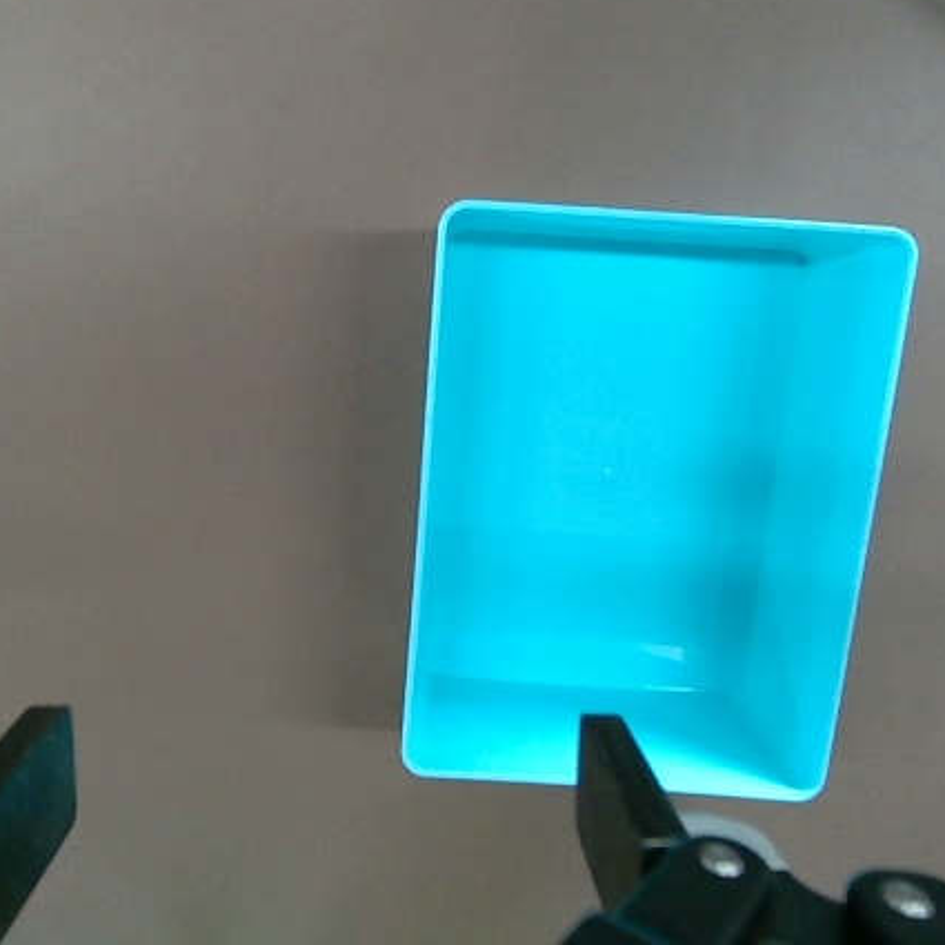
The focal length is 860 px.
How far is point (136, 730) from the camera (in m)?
0.60
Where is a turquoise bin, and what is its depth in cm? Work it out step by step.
Location: (659, 405)
Endpoints: (420, 485), (870, 516)
Size in pixels = √((870 − 420)² + (516 − 485)²) = 451 px
Actual size ≈ 25.9 cm
Depth = focal length × actual size ÷ size in pixels = 860 × 25.9 ÷ 451 = 49.4 cm
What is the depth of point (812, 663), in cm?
50.1
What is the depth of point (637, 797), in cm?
11.9
